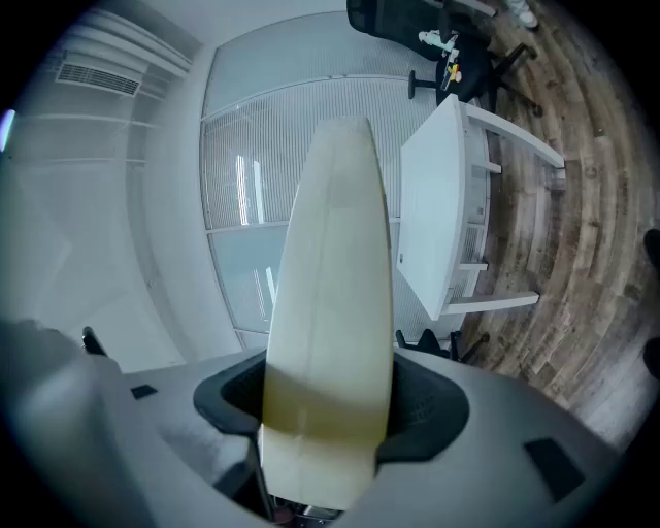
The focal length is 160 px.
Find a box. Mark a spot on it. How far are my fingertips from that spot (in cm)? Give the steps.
Where the fingertips would meet: pixel (321, 338), depth ≈ 10.7 cm
Box: pixel (335, 269), depth ≈ 9.4 cm
Forward = object depth - fingertip depth = 9.4 - 10.7 = -1.3 cm
Right of the fingertips ≈ 1.0 cm
Down from the fingertips ≈ -5.0 cm
Distance = √(forward² + right² + down²) = √((-1.3)² + 1.0² + (-5.0)²) = 5.3 cm
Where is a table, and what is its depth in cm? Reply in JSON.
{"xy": [438, 205], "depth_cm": 46.3}
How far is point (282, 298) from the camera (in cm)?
9.1
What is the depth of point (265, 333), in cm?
145.3
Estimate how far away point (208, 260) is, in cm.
123.3
